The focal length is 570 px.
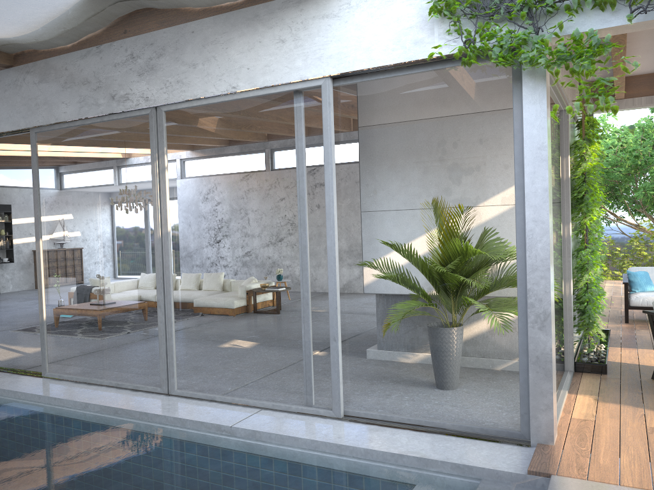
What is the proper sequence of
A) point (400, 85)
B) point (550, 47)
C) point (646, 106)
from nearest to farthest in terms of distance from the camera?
point (550, 47), point (400, 85), point (646, 106)

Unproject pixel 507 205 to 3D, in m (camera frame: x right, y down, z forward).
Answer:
(1.26, -0.28, 3.97)

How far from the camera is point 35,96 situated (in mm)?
6080

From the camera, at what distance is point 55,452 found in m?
4.21

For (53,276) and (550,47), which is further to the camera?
(53,276)

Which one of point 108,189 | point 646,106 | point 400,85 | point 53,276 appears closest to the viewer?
point 400,85

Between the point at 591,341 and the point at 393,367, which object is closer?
the point at 393,367

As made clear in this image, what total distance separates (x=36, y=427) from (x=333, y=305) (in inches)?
108

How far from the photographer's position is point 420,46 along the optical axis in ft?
13.5

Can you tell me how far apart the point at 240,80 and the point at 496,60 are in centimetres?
217

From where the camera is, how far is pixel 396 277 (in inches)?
172

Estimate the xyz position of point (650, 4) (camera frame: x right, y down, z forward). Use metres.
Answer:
(1.96, -1.46, 3.43)

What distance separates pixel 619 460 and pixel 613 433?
46 cm

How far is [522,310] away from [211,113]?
3.08 meters

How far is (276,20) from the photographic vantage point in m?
4.66

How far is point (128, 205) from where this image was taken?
554cm

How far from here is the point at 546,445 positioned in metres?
3.80

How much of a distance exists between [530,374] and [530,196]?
1.21 metres

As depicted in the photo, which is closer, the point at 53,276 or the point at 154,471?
the point at 154,471

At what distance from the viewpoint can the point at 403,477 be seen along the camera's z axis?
3.60 metres

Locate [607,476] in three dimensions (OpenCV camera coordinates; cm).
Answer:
(164, 136, 331)

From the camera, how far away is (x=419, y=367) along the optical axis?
170 inches

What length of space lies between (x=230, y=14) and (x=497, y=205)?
2.78 m
